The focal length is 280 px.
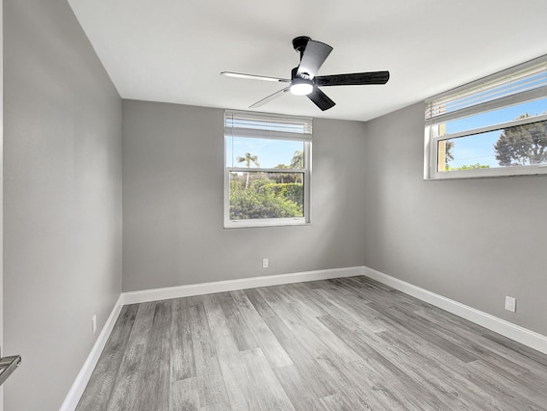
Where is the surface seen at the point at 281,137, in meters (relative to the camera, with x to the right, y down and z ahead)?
(0.11, -0.97, 4.00)

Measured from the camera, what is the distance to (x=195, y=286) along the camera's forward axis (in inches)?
144

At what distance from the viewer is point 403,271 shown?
3.81 meters

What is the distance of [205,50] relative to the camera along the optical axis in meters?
2.24

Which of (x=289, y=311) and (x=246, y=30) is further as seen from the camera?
(x=289, y=311)

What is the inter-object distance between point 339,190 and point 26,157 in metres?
3.80

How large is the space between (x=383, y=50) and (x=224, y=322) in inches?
114

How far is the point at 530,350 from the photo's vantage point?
2422mm

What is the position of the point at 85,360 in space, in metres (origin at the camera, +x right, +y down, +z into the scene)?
(-1.33, 1.09, 1.96)

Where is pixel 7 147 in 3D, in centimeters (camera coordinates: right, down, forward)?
(-100, -22, 105)

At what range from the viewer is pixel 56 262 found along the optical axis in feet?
4.86

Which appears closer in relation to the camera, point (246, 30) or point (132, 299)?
point (246, 30)

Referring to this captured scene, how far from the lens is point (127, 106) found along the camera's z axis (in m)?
3.34

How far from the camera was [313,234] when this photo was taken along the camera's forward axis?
167 inches

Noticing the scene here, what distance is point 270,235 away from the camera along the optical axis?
13.1ft

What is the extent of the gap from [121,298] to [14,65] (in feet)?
9.35

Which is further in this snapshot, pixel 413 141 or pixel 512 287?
pixel 413 141

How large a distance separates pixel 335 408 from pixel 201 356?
1128 mm

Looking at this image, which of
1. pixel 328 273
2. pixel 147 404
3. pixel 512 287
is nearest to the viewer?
pixel 147 404

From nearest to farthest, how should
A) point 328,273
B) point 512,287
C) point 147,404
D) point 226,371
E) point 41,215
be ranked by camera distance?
point 41,215, point 147,404, point 226,371, point 512,287, point 328,273

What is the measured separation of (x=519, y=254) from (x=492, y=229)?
306 millimetres

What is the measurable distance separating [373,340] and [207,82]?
295 centimetres

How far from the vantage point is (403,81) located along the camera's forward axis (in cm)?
286
